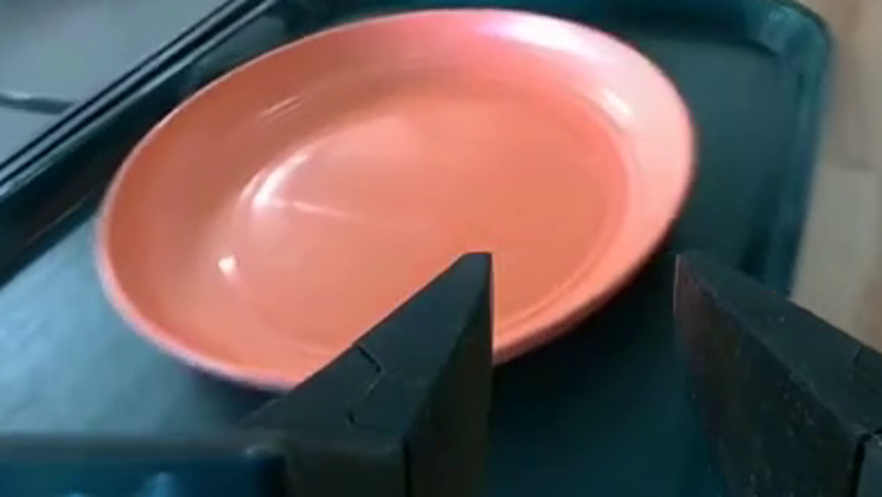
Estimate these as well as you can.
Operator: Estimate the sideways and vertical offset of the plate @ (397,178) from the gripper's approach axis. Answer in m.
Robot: 0.073 to the left and 0.073 down
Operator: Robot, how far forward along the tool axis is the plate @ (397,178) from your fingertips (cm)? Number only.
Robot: 23.3
